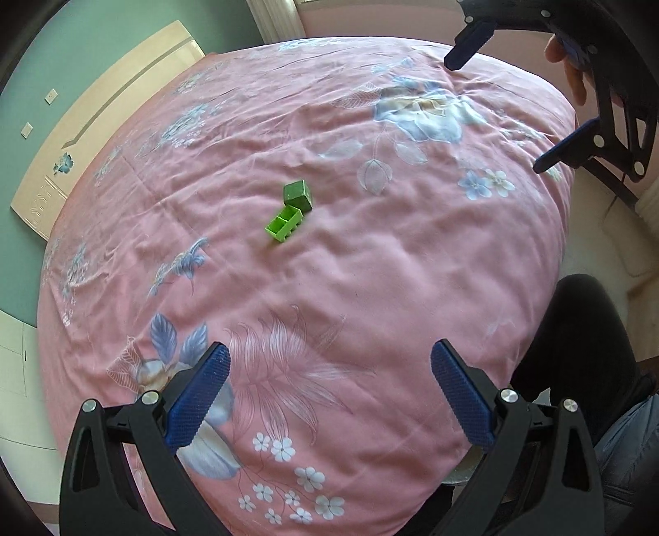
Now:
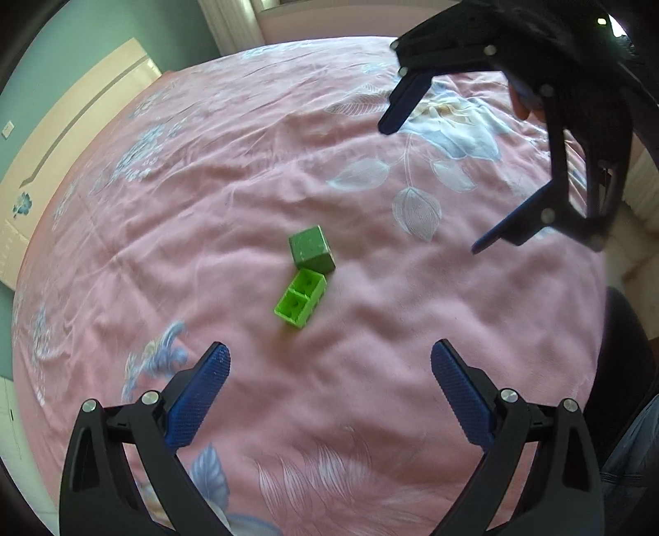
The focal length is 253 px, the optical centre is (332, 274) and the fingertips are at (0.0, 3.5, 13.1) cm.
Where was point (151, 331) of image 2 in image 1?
[183, 246]
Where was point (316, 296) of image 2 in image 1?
[294, 222]
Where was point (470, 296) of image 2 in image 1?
[400, 232]
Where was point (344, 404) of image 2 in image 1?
[296, 290]
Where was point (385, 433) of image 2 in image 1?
[318, 313]
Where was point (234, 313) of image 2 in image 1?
[241, 233]
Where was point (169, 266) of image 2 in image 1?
[203, 205]
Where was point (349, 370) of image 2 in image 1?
[304, 268]
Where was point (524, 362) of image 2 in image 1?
[435, 283]
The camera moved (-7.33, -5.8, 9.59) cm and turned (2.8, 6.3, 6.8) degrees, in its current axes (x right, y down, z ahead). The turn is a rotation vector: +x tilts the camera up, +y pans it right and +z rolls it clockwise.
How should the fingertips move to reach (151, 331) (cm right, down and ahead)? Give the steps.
In image 1: (183, 246)
Lens distortion: too large to triangulate
Estimated depth ≈ 21.6 cm
Right of the camera ≈ -19.4 cm
Down from the camera ≈ 6.2 cm
From the fingertips = (right, down, depth) − fingertips = (-19.4, 6.2, 21.6) − (0.0, 3.5, 13.1) = (-19.4, 2.7, 8.5) cm
Is that point where the fingertips would close? no
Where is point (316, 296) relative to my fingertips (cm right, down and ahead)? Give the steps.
In image 1: (294, 222)
Lens distortion: small
Corrected for the turn = (294, 222) rotated by (-2.8, -6.3, -6.8) degrees = (260, 240)
Shift in x = 260 − 316 = -56 px
Pixels from centre = 260 − 332 = -72 px
Depth = (focal length × move right − pixels from centre × move ahead) ÷ shift = (253 × (-7.33) − (-72) × 9.59) ÷ (-56) = (-1854.49 − (-690.48)) ÷ (-56) = -1164.01 ÷ (-56) = 20.8 cm
Right of the camera = (x − centre x) × depth ÷ focal length = (316 − 332) × 20.8 ÷ 253 = -1.3 cm
Down from the camera = (y − centre y) × depth ÷ focal length = (296 − 274) × 20.8 ÷ 253 = 1.8 cm
From the fingertips = (right, down, depth) − fingertips = (-1.3, 1.8, 20.8) − (0.0, 3.5, 13.1) = (-1.3, -1.7, 7.7) cm
Is that point where the fingertips would close? no
